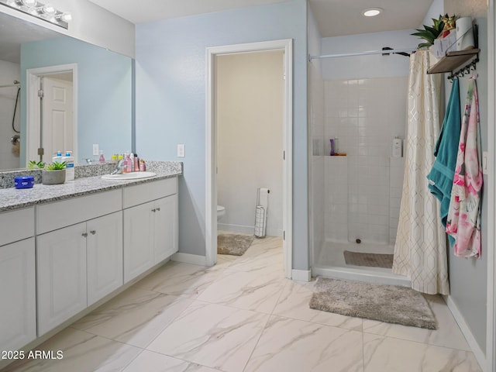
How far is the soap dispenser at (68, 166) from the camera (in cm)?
253.1
